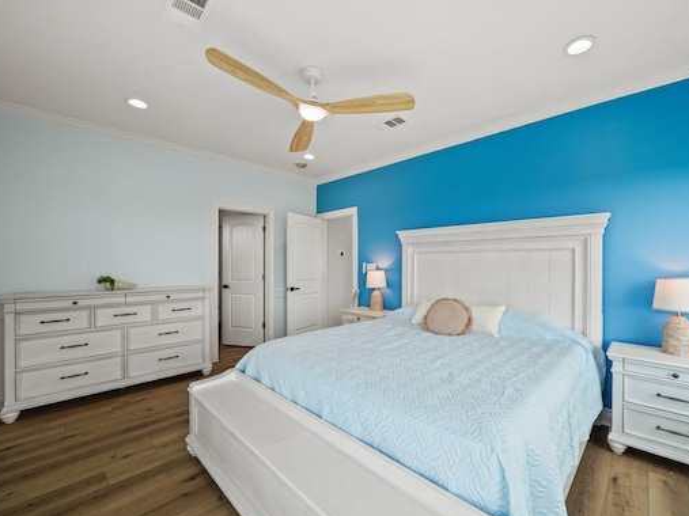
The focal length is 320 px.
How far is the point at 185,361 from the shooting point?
366 centimetres

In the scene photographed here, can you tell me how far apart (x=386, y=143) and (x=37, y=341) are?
3680 mm

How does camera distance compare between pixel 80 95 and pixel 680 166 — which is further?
pixel 80 95

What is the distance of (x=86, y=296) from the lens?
3.12 meters

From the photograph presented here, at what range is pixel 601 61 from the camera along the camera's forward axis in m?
2.02

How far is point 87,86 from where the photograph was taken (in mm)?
2686

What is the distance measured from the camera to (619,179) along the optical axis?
2319mm

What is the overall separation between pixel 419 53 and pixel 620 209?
191cm

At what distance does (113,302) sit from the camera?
10.7 feet

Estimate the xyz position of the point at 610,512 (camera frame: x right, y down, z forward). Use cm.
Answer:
(137, 130, 154)

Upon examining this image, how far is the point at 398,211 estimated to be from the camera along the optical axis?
399cm

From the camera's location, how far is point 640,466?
188cm

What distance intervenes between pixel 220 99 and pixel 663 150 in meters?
3.42

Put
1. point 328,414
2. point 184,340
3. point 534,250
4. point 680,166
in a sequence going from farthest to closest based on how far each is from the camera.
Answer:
point 184,340 > point 534,250 > point 680,166 > point 328,414

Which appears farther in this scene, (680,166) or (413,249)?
(413,249)

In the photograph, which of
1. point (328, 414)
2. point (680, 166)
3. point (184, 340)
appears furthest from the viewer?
point (184, 340)

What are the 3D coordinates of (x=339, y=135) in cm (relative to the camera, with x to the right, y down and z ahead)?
(-3, -130, 344)

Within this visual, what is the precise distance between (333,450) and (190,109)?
9.71 feet

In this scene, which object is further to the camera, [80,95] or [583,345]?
[80,95]

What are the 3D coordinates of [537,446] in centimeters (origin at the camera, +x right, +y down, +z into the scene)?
(73, 70, 115)

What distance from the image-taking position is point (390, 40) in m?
1.94

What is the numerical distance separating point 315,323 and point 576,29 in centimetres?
448

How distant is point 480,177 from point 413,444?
108 inches
